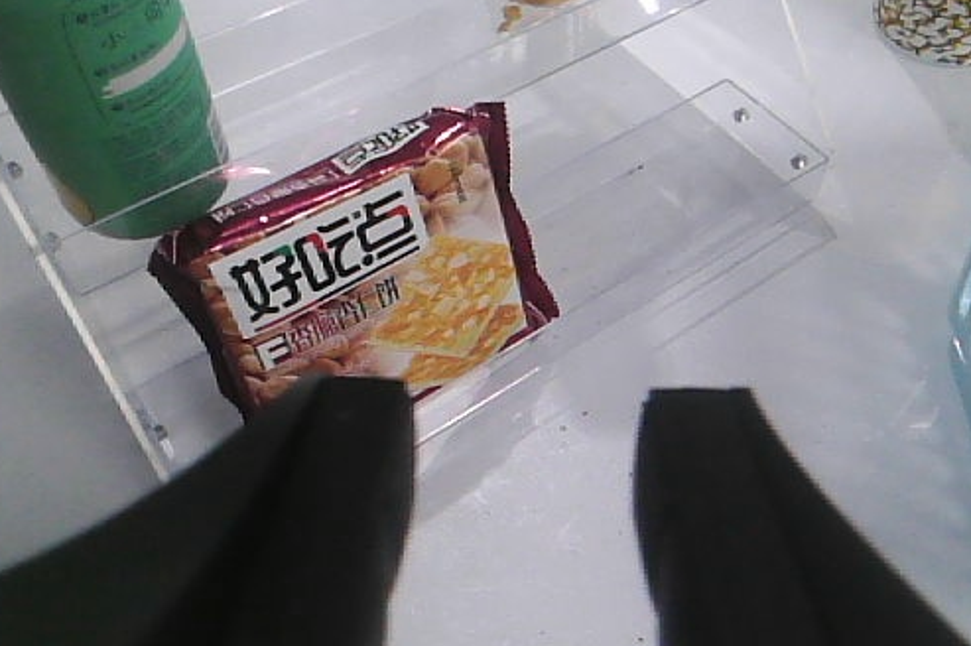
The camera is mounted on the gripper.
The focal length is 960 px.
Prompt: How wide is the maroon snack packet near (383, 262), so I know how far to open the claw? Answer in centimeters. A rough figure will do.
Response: 13

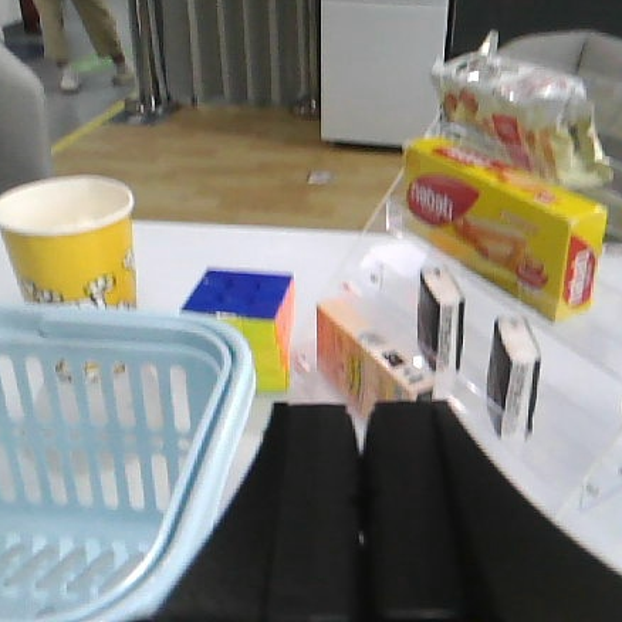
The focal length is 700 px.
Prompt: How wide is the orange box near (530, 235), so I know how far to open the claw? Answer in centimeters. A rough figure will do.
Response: 9

